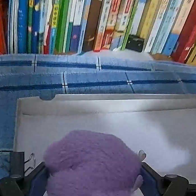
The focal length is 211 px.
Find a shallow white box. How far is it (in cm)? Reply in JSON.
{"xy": [113, 101], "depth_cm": 27.5}
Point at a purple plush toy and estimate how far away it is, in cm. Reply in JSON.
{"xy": [93, 175], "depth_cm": 12.3}
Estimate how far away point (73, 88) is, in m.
0.311
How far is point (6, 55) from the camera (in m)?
0.292
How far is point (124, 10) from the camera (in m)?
0.338
